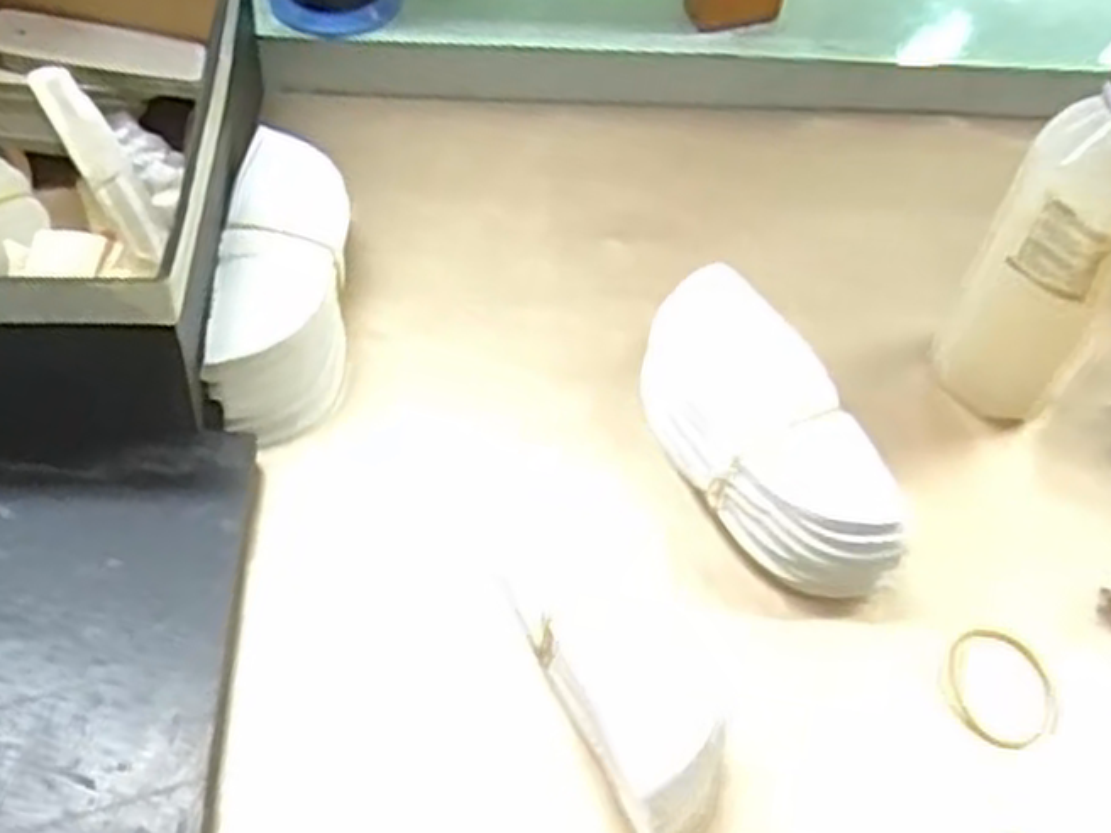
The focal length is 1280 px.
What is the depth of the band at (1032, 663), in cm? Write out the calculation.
Edge pixels: (1002, 631), (1003, 749)
Real span ≈ 4.4 cm
Span in the image = √((1003 − 1002)² + (749 − 631)²) = 118 px
Depth = focal length × real span ÷ span in the image = 1280 × 4.4 ÷ 118 = 47.7 cm
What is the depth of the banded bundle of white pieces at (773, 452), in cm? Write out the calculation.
Edge pixels: (662, 301), (877, 588)
Real span ≈ 14.5 cm
Span in the image = √((877 − 662)² + (588 − 301)²) = 359 px
Depth = focal length × real span ÷ span in the image = 1280 × 14.5 ÷ 359 = 51.7 cm
